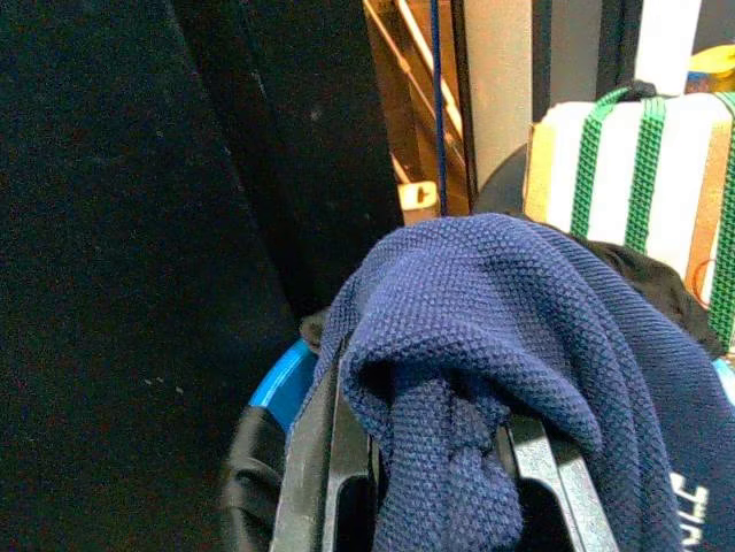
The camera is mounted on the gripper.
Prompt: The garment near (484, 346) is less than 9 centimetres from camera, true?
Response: yep

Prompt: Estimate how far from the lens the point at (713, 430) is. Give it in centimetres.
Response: about 11.1 centimetres

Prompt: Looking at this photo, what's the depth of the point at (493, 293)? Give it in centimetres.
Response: about 8.0 centimetres

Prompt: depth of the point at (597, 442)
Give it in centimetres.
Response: about 7.1 centimetres

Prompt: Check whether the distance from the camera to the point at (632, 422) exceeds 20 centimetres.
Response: nope

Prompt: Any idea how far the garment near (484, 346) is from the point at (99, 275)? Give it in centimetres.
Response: about 27.1 centimetres

